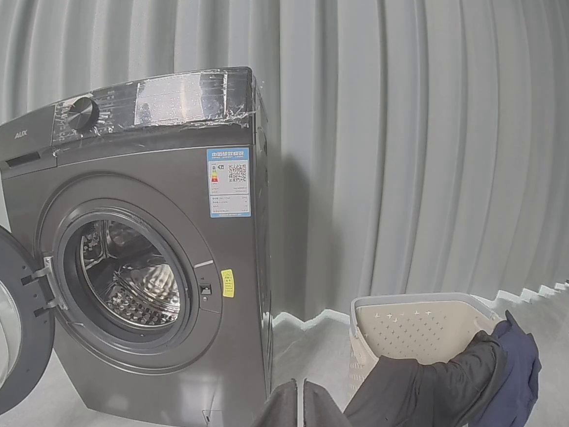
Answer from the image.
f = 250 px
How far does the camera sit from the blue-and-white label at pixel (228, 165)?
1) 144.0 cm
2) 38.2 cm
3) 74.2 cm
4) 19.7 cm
2) 38.2 cm
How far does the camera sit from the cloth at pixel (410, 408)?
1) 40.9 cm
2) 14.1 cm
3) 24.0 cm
1) 40.9 cm
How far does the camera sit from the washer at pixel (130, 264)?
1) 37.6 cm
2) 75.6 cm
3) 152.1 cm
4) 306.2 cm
2) 75.6 cm
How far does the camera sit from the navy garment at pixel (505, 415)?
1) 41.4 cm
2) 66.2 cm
1) 41.4 cm
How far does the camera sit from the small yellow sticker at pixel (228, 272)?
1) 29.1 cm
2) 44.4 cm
2) 44.4 cm
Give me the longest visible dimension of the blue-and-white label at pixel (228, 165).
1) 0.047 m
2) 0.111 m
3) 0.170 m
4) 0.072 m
2) 0.111 m
